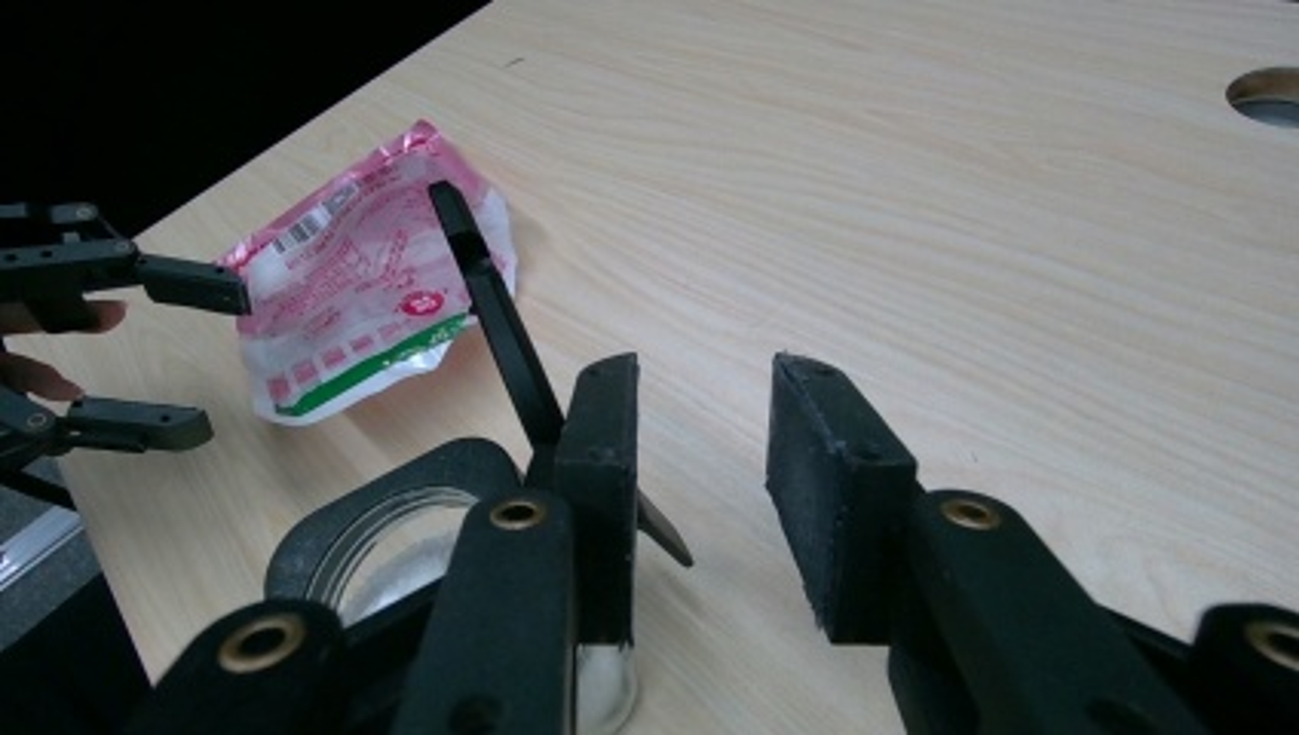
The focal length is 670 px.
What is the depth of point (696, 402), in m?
0.279
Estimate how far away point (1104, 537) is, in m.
0.213
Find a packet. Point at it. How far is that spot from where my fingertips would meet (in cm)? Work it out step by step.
Where the fingertips would meet: pixel (701, 406), depth ~ 11.2 cm
Packet: pixel (359, 295), depth ~ 33.1 cm
Ahead = object depth - fingertip depth = 33.1 - 11.2 = 21.9 cm
Right of the fingertips ~ -15.2 cm
Down from the fingertips ~ -4.2 cm
Total distance = sqrt(ahead**2 + right**2 + down**2) = sqrt(21.9**2 + (-15.2)**2 + (-4.2)**2) = 27.0 cm
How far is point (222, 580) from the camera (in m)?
0.280
